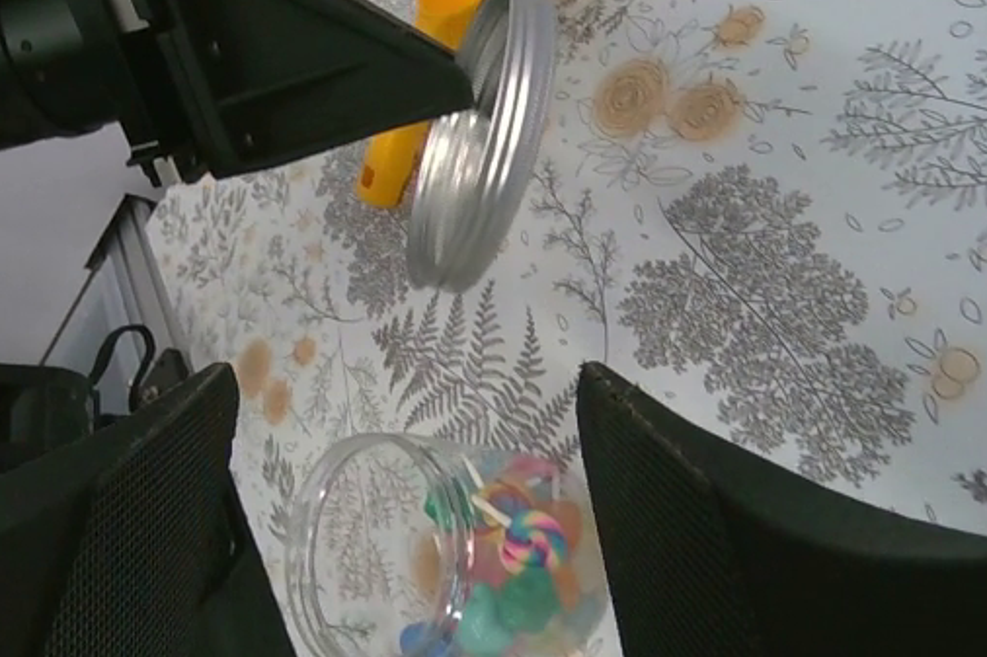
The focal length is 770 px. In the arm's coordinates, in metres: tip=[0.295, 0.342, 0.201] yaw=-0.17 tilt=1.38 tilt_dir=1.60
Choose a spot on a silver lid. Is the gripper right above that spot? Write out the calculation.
Silver lid: pixel (465, 217)
Where the gripper would land: (776, 487)
Gap right in the picture ≈ -0.006 m
Gap up in the picture ≈ 0.049 m
Picture right, in the arm's axes = (cos(yaw), sin(yaw)) = (cos(-0.17), sin(-0.17)) = (0.986, -0.169)
Picture up, in the arm's axes = (-sin(yaw), cos(yaw)) = (0.169, 0.986)
Move = gap right × picture right + gap up × picture up = -0.006 × (0.986, -0.169) + 0.049 × (0.169, 0.986) = (0.002, 0.049) m
New position = tip + move = (0.295, 0.342) + (0.002, 0.049) = (0.297, 0.391) m
Distance to move = √(0.002² + 0.049²) = 0.049 m
Lined up (within 0.02 m)? 0.049 ≥ 0.02, so no
